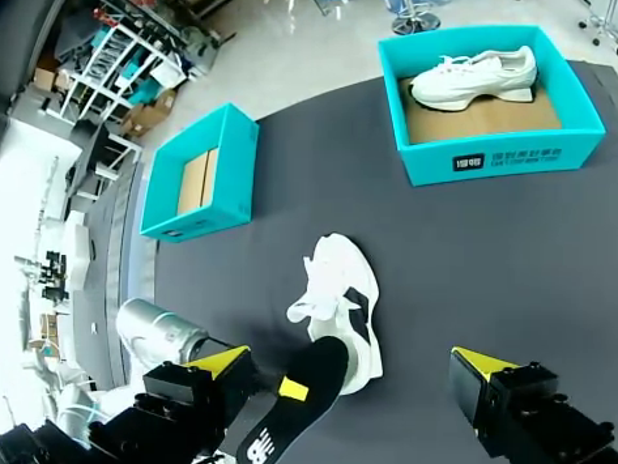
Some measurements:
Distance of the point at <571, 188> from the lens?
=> 0.338 m.
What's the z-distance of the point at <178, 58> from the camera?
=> 2.603 m.
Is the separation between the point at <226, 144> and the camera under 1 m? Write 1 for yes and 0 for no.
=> 1
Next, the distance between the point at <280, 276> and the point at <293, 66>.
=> 2.063 m.
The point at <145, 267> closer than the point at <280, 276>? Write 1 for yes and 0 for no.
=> 0
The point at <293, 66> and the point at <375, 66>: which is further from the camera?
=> The point at <293, 66>.
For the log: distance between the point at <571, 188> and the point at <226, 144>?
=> 0.763 m.
